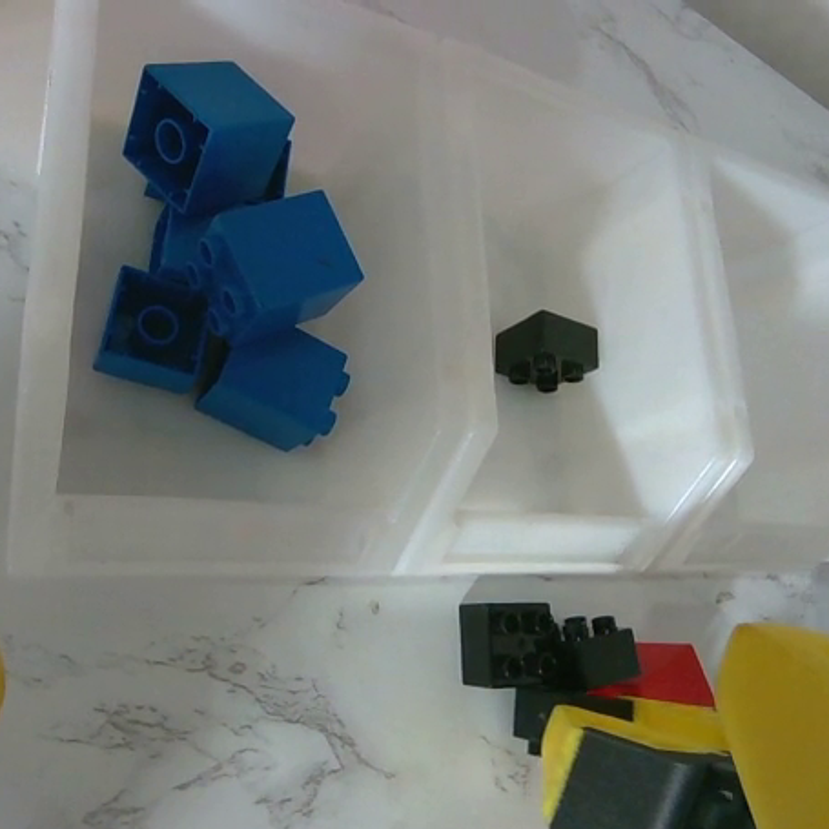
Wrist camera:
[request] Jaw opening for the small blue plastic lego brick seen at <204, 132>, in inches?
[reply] Approximately 1.9 in
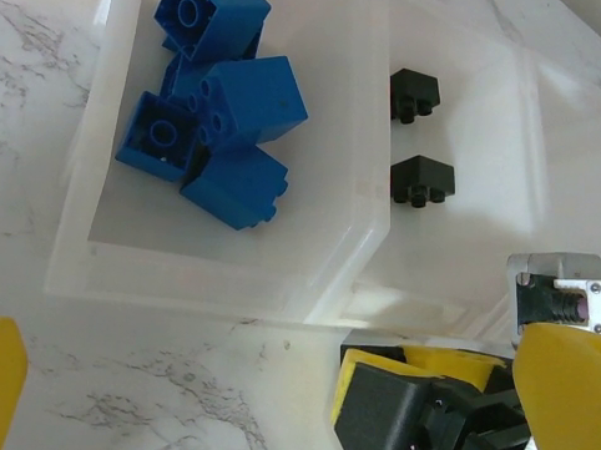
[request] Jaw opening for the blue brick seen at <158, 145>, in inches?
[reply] Approximately 1.3 in
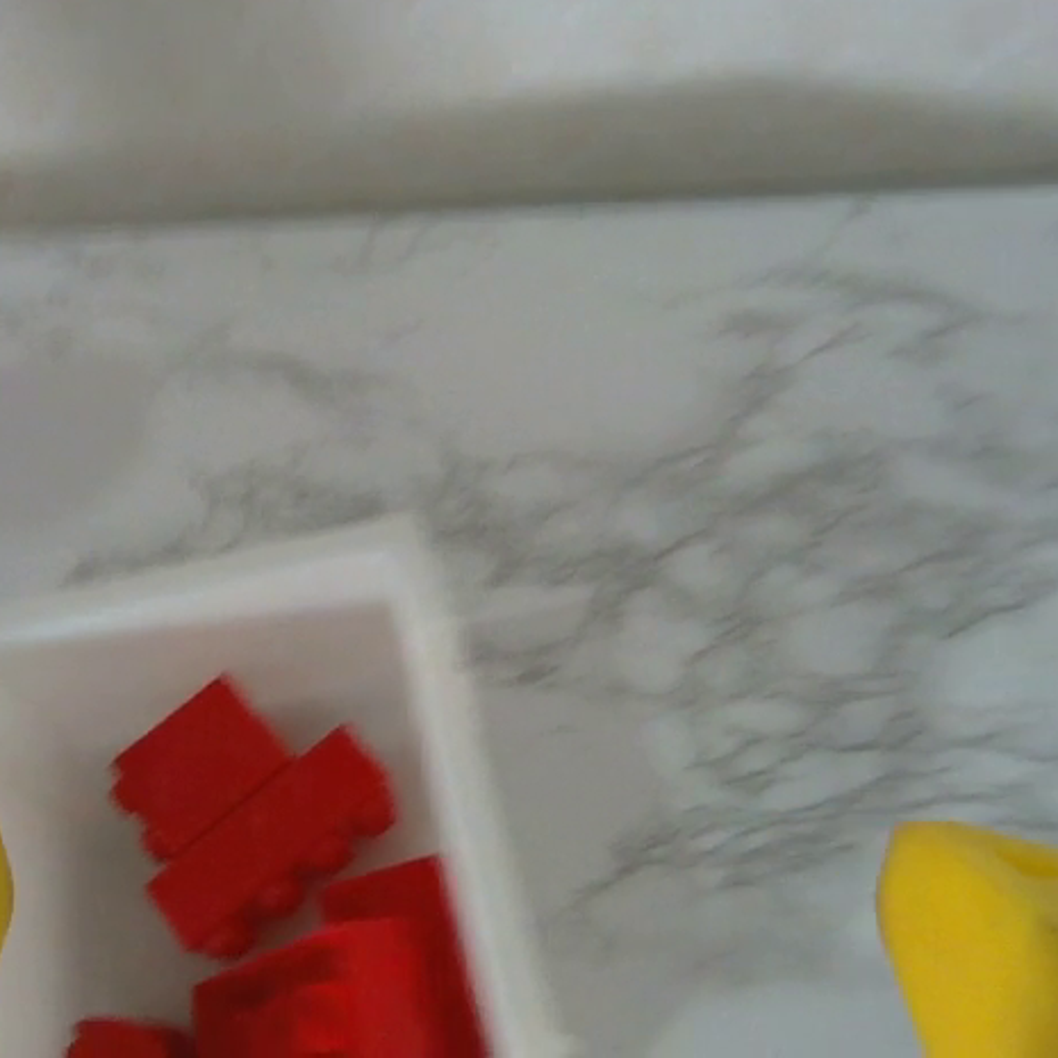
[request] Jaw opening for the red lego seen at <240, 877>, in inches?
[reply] Approximately 1.0 in
